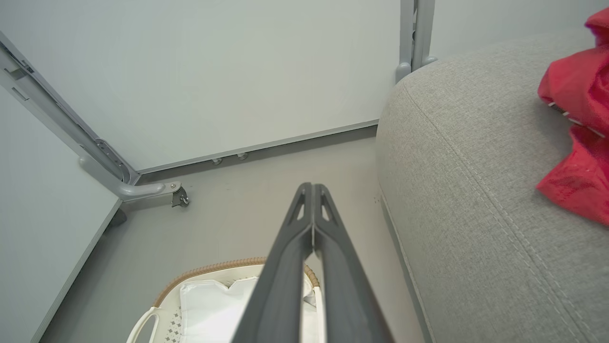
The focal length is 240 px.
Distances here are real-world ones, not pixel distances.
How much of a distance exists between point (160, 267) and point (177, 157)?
1.254 ft

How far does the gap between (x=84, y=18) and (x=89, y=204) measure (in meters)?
0.509

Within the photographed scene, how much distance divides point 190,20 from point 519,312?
0.729m

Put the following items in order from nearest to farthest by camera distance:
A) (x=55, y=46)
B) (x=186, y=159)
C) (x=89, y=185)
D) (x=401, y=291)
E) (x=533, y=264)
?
(x=533, y=264), (x=401, y=291), (x=55, y=46), (x=89, y=185), (x=186, y=159)

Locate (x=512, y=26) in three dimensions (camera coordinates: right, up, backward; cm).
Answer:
(52.5, 36.1, -56.3)

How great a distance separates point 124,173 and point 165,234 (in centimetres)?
33.3

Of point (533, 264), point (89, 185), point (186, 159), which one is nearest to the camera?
point (533, 264)

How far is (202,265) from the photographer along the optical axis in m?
0.622

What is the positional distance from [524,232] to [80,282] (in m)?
1.038

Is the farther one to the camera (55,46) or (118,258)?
(118,258)

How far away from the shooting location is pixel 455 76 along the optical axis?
1.044ft

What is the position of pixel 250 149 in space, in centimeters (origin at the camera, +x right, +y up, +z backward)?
(-19.1, 7.1, -83.0)

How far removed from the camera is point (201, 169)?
920 mm

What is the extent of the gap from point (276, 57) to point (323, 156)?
33.7cm

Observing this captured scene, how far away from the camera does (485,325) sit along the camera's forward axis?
0.189 m

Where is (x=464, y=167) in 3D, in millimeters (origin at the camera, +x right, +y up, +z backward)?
(165, 2, -238)

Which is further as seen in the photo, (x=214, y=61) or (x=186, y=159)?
(x=186, y=159)

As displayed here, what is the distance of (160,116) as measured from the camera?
727 millimetres

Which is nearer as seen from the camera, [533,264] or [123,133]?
[533,264]

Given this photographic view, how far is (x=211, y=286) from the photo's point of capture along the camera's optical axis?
16.58 inches

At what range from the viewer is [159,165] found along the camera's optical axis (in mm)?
872

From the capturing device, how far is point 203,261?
0.630 metres

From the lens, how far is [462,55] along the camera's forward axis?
352 mm
